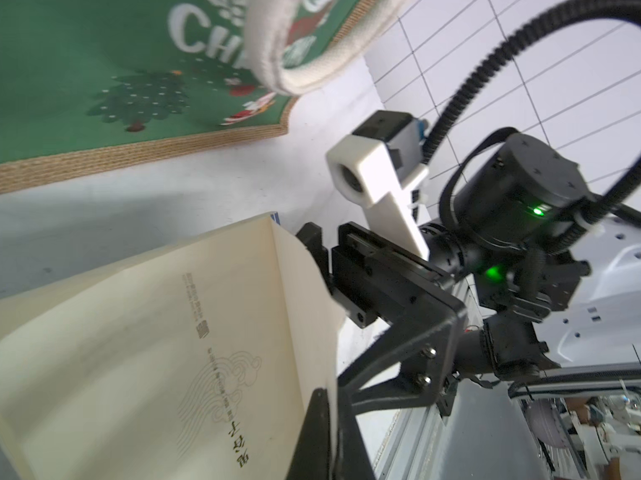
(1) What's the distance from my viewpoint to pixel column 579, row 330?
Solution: 0.322 m.
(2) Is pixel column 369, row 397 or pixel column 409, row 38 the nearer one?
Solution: Pixel column 369, row 397.
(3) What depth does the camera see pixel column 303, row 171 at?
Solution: 0.347 m.
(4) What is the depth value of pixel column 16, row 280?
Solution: 0.137 m.
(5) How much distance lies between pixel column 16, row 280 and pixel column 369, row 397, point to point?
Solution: 0.184 m.
